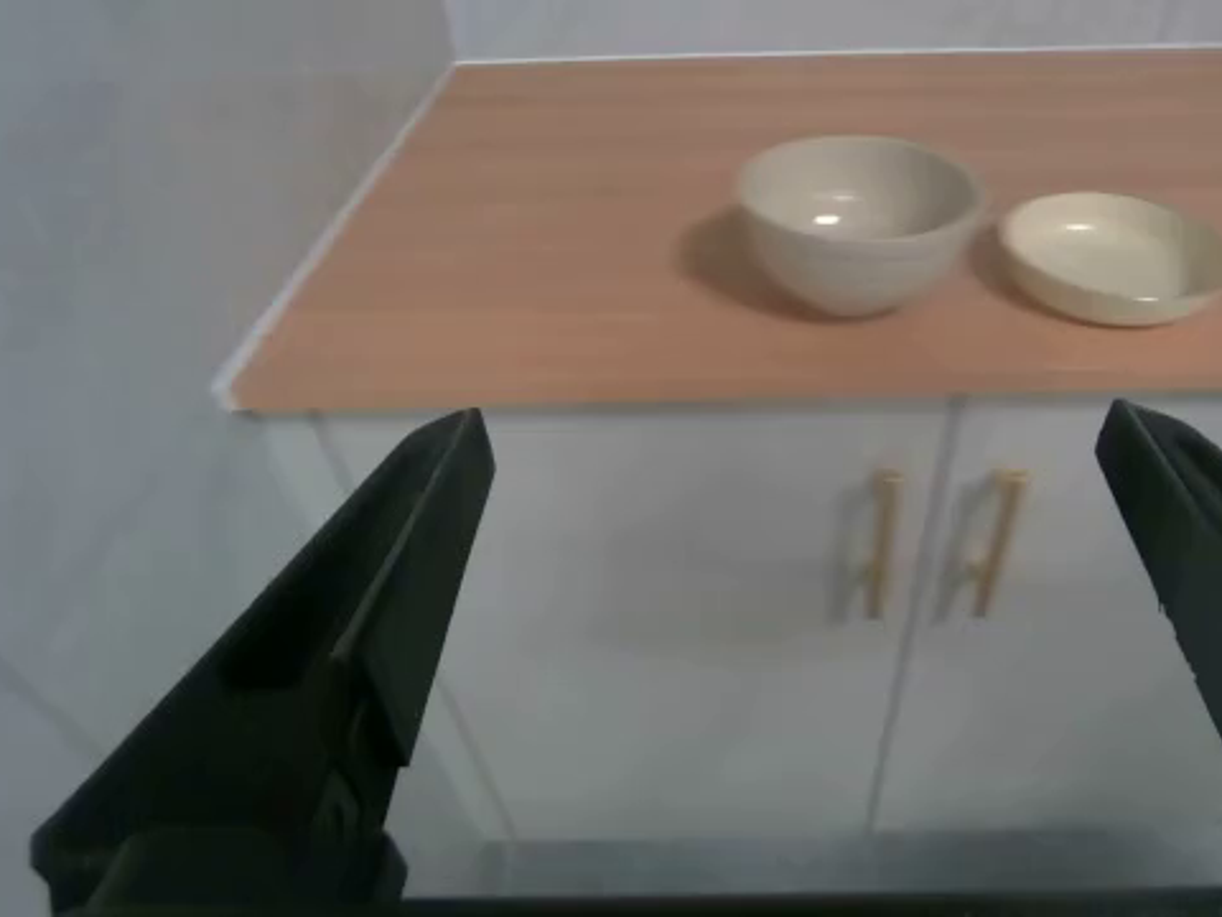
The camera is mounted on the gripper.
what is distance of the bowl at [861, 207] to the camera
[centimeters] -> 54.1 centimeters
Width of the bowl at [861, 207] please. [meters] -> 0.122 meters
